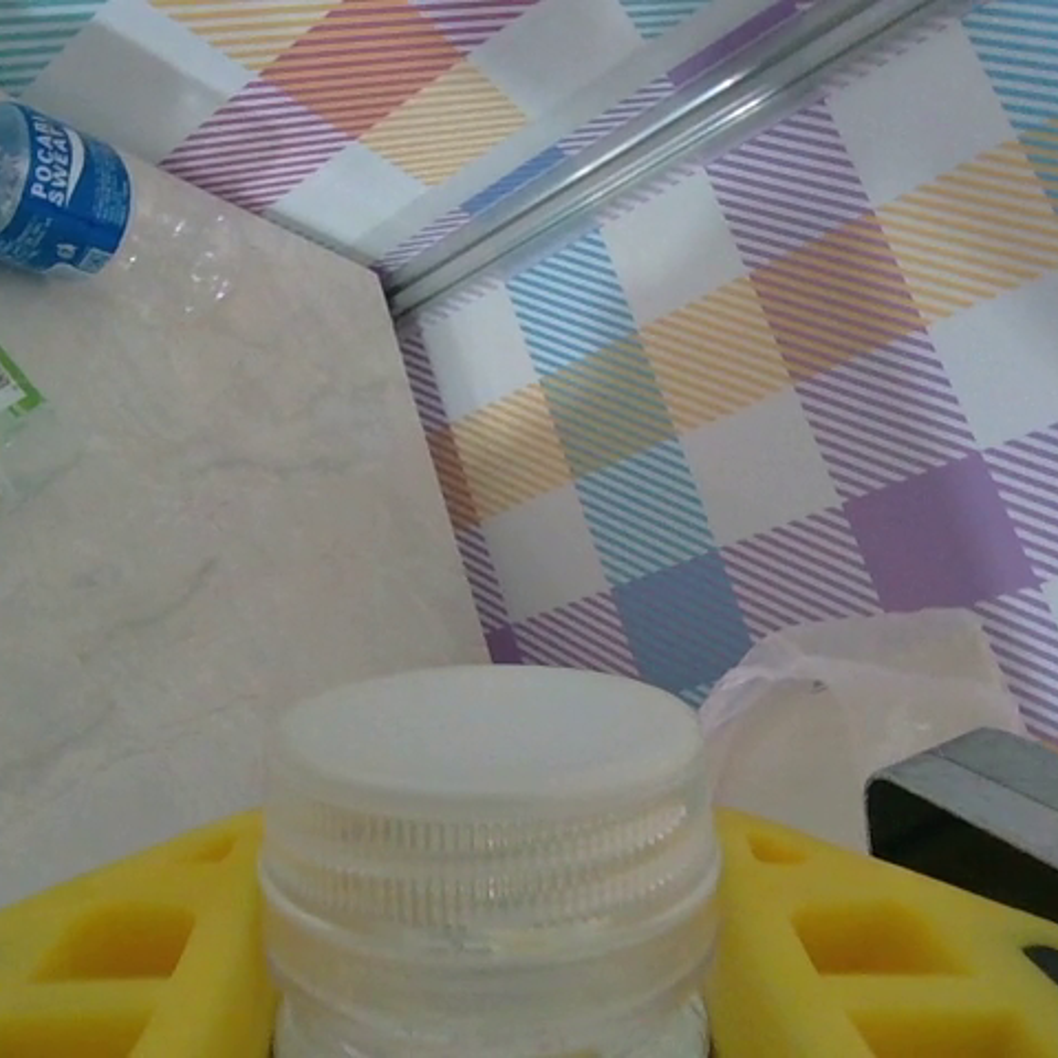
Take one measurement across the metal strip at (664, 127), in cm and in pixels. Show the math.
Actual size ~ 4.5 cm
Opposite edges: (652, 107), (685, 162)
Size in pixels = sqrt((685 - 652)**2 + (162 - 107)**2) = 64 px
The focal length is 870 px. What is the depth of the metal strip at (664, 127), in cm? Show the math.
Depth = focal length * actual size / size in pixels = 870 * 4.5 / 64 = 61.2 cm
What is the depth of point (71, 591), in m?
0.354
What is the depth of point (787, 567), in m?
0.593
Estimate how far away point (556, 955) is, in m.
0.058
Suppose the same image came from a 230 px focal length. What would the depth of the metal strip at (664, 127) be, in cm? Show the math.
Depth = focal length * actual size / size in pixels = 230 * 4.5 / 64 = 16.2 cm
